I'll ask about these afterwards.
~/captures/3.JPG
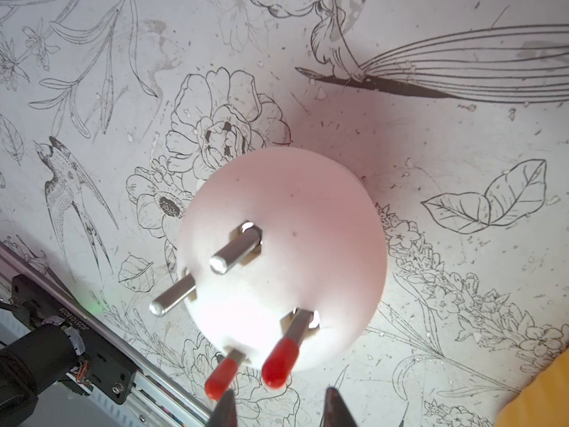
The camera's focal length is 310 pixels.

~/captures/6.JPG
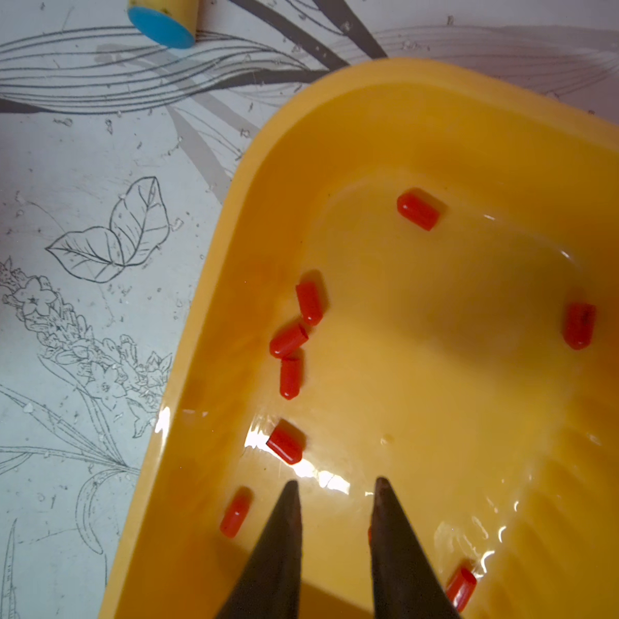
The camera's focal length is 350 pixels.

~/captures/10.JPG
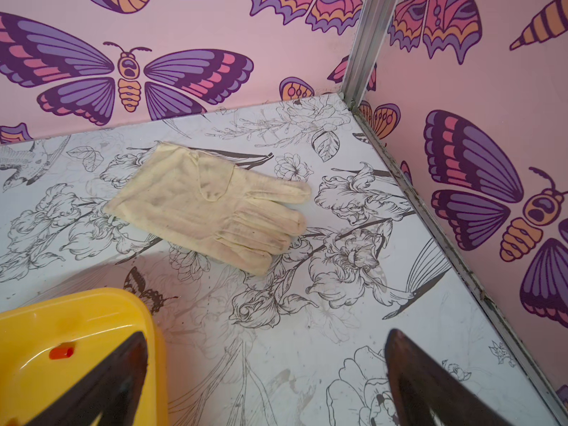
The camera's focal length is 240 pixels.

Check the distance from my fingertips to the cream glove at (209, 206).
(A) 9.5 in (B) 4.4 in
(A) 9.5 in
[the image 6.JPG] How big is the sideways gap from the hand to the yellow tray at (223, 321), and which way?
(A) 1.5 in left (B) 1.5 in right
(A) 1.5 in left
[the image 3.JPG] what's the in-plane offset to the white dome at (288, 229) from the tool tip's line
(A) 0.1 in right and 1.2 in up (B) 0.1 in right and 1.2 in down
(A) 0.1 in right and 1.2 in up
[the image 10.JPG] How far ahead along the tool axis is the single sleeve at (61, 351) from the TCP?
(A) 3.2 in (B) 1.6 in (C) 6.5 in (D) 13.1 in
(A) 3.2 in
